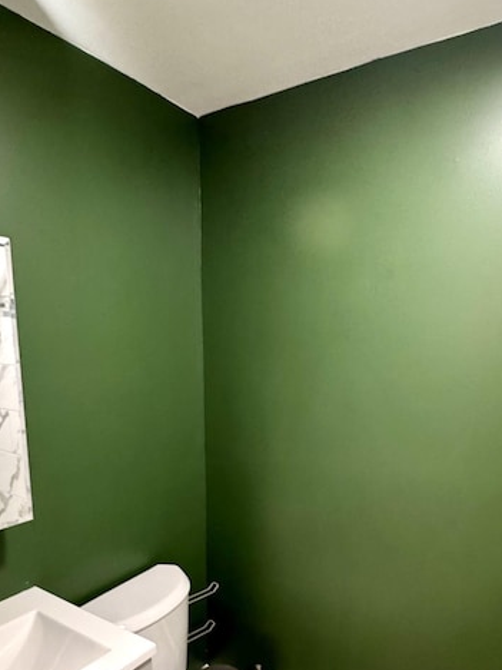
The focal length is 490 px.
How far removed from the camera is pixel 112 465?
160cm

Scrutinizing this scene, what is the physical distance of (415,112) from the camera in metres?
1.54

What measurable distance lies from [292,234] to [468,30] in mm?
675

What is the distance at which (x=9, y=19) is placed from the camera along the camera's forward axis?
1.45 m

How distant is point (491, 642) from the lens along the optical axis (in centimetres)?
130

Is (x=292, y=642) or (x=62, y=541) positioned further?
(x=292, y=642)

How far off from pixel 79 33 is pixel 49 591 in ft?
5.12

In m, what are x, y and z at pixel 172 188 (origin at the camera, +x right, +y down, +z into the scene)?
(-0.27, -0.47, 1.88)

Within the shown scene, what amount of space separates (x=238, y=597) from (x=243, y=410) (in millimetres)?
786

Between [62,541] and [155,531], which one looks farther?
[155,531]

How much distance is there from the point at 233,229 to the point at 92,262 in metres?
0.54

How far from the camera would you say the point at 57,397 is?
146 centimetres

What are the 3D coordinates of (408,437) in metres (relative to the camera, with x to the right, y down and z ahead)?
(0.49, 0.33, 1.49)

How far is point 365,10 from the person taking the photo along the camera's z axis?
1.42 m

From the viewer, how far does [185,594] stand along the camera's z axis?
1.48 meters

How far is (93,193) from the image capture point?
1.62 metres

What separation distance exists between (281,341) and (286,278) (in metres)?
0.21

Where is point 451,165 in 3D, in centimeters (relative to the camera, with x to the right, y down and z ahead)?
(55, -43, 148)

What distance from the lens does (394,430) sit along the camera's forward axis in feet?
4.97

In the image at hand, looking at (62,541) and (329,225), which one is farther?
(329,225)

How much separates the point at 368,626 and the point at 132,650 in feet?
2.97
